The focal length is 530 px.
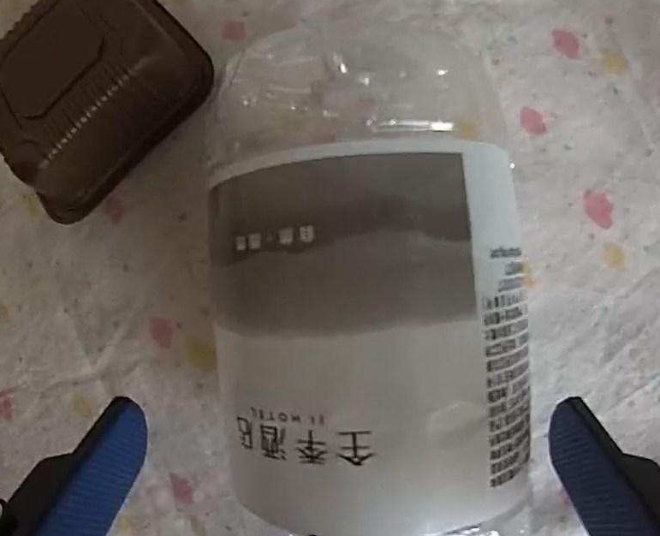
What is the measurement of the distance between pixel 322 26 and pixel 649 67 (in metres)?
0.087

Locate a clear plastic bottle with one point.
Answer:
[368,318]

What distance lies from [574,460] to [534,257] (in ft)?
0.155

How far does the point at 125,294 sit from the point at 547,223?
10.9 centimetres

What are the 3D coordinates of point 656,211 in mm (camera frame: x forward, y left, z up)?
(110, -79, 13)

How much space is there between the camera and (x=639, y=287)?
109mm

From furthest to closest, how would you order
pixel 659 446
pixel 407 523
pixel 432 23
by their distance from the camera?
pixel 432 23 → pixel 659 446 → pixel 407 523

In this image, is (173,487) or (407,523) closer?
(407,523)

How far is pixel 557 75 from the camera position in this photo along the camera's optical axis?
0.387 ft

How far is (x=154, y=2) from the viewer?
5.56 inches

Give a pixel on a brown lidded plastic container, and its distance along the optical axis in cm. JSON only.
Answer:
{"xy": [90, 113], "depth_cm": 11.6}

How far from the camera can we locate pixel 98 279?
0.137 metres

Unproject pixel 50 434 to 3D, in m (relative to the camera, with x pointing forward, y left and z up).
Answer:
(0.136, 0.084, -0.050)

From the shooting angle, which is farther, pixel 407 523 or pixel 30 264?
pixel 30 264

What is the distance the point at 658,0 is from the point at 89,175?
0.155 metres

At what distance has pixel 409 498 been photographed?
73 millimetres

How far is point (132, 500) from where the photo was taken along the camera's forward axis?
0.129m

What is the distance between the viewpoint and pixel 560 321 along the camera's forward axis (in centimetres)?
11.2

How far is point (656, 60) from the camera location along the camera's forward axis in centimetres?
10.5
